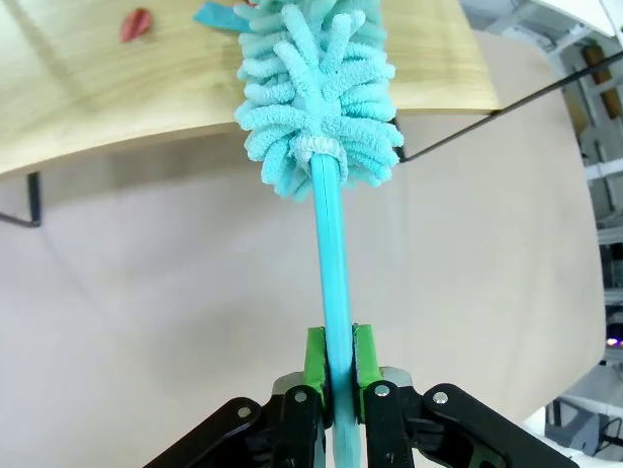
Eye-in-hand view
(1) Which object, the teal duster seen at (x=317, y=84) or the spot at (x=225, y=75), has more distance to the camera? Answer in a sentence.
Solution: It would be the spot at (x=225, y=75).
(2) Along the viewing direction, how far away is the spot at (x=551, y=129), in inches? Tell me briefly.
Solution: 20.2 inches or so.
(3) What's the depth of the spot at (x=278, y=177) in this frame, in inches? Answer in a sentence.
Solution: The camera is 5.6 inches from the spot at (x=278, y=177).
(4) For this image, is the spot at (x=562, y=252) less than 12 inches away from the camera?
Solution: no
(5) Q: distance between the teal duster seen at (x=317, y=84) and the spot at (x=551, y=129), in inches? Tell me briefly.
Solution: Approximately 22.5 inches.
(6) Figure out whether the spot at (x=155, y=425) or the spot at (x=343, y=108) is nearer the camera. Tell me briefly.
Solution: Closer: the spot at (x=343, y=108)
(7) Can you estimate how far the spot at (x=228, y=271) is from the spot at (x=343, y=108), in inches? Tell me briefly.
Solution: ~9.6 inches
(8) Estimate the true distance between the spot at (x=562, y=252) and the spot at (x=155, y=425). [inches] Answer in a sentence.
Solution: That's roughly 24.0 inches.
